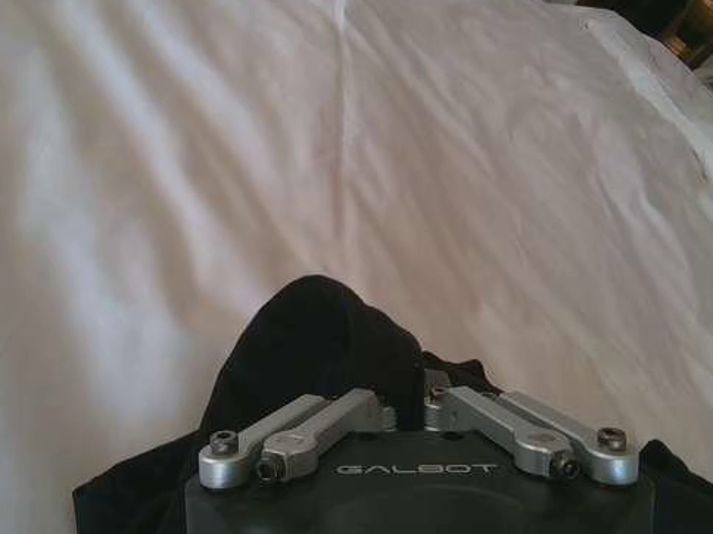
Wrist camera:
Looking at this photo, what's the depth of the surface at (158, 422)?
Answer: The depth is 21.8 centimeters.
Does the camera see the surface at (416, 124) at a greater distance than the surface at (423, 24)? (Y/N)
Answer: N
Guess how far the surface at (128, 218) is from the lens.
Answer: Its depth is about 27.2 centimeters.
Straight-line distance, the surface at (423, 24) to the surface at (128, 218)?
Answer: The distance is about 54.6 centimeters.
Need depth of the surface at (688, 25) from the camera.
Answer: Roughly 221.8 centimeters from the viewpoint.
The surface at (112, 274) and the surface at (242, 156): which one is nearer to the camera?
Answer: I'd say the surface at (112, 274).
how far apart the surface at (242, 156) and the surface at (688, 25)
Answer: ~248.6 centimeters
